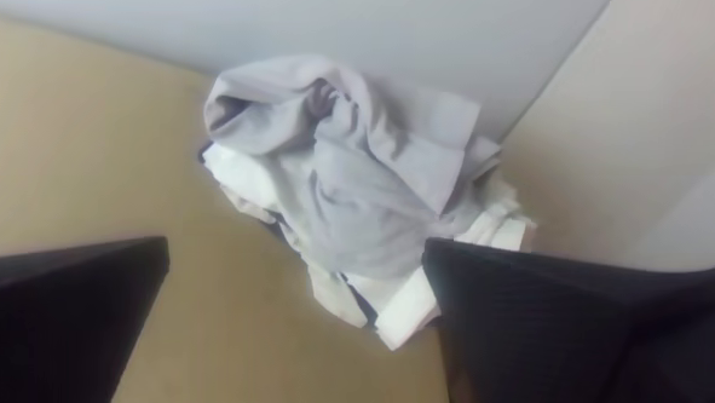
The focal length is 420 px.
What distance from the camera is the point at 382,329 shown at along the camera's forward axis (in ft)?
1.112

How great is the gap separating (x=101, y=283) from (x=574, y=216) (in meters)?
1.225

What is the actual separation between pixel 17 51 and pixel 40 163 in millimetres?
199

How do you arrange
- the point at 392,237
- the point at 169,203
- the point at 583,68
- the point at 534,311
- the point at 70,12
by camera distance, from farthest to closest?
the point at 583,68
the point at 70,12
the point at 169,203
the point at 392,237
the point at 534,311

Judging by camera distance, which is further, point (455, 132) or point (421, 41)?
point (421, 41)

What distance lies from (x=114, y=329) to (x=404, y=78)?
26.82 inches

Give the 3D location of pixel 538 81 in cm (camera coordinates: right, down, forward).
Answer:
(36.3, -22.0, 73.8)

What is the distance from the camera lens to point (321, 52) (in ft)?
2.085

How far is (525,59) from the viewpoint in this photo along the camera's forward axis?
27.27 inches

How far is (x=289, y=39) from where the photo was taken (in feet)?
1.999

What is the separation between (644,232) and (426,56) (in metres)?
1.204

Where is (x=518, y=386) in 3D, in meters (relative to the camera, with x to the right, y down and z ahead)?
(0.032, 0.037, 0.072)

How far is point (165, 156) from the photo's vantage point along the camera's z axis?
413 millimetres

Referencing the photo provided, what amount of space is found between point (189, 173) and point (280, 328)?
189 mm

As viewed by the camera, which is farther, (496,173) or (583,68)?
(583,68)

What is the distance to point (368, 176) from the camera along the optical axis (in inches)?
11.71

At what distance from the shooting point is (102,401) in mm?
68

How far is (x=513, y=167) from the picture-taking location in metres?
0.881

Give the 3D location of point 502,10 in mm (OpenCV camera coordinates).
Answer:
(251, -305, 609)

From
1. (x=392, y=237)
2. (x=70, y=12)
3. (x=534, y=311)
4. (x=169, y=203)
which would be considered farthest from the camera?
(x=70, y=12)

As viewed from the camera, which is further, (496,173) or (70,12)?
(70,12)

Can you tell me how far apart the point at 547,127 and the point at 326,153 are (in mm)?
666

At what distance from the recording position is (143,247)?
0.292 feet
